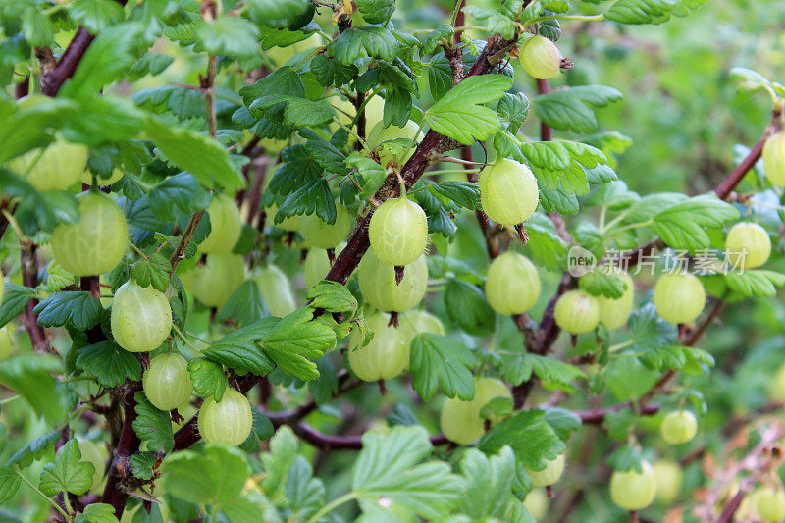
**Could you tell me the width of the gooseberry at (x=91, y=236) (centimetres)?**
1.8 centimetres

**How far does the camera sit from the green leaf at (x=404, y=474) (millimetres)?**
258 millimetres

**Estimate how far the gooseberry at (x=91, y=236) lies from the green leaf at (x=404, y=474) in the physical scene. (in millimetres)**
98 millimetres

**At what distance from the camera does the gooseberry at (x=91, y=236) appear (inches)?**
10.6 inches

